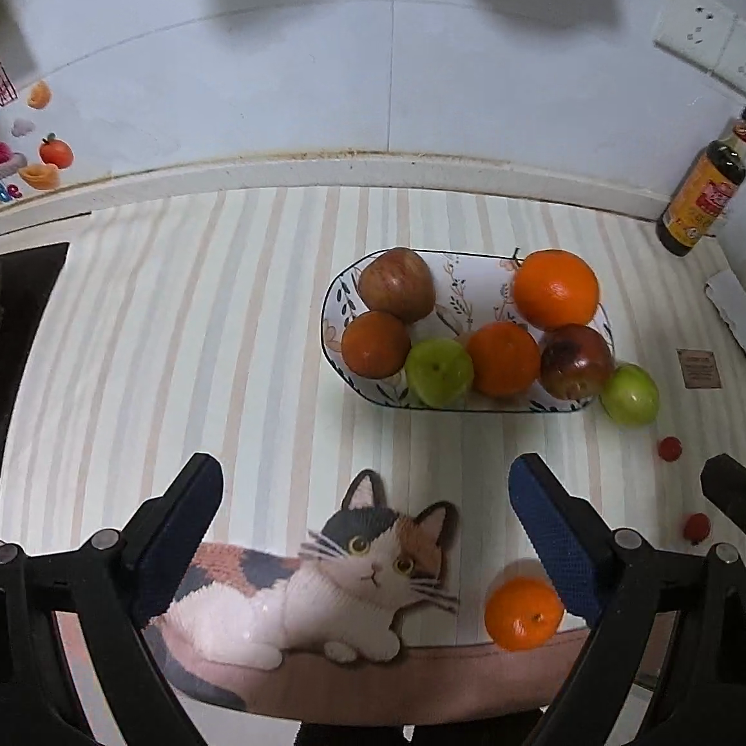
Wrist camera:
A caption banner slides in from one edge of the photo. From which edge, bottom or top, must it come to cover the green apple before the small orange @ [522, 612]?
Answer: Top.
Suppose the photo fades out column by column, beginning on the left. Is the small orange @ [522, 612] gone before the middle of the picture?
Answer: No.
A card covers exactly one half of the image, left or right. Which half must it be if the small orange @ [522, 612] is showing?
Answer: Left.
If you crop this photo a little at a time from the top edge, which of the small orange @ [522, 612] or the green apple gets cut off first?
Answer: The green apple.
